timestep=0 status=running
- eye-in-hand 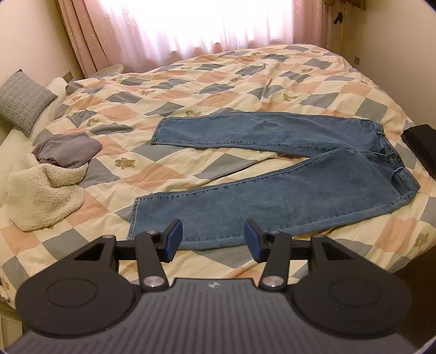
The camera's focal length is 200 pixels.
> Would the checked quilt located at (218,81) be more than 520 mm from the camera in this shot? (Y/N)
Y.
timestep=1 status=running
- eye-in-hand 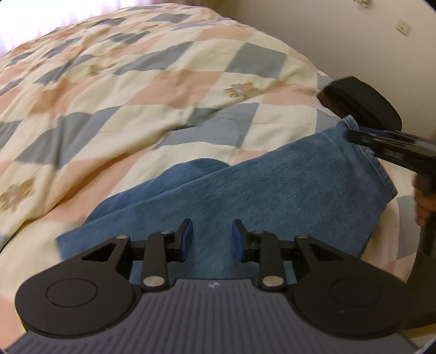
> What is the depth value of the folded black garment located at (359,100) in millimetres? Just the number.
377
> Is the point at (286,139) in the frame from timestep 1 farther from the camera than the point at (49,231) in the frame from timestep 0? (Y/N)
N.
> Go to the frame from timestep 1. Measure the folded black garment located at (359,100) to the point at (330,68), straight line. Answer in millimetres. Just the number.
1120
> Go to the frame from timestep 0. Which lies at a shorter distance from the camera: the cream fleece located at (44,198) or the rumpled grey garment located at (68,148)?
cream fleece
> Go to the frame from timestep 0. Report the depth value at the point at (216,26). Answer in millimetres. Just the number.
1510
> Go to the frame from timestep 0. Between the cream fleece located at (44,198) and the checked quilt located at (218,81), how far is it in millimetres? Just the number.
939
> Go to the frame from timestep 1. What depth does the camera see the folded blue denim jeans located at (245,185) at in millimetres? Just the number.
207
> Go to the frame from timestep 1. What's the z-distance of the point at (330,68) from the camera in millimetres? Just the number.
1177
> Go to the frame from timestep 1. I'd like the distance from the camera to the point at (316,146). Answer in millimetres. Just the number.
255
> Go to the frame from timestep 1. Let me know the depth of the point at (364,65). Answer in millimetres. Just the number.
948
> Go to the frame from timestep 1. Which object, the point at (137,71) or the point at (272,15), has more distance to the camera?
point at (272,15)
